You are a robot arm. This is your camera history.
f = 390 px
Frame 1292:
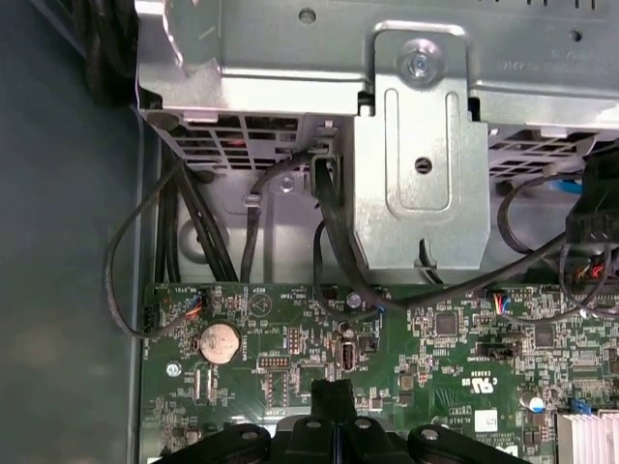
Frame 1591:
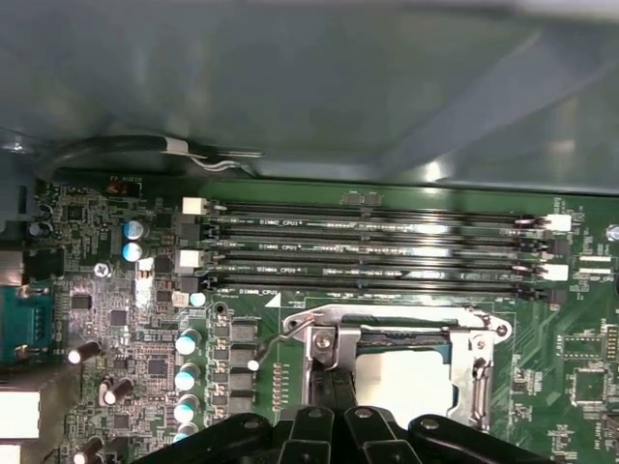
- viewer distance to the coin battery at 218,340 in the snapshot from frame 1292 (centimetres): 19.5
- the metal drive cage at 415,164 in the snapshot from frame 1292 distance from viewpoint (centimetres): 13.3
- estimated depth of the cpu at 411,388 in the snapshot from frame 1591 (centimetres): 16.4
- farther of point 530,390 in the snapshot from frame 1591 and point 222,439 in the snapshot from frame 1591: point 530,390 in the snapshot from frame 1591
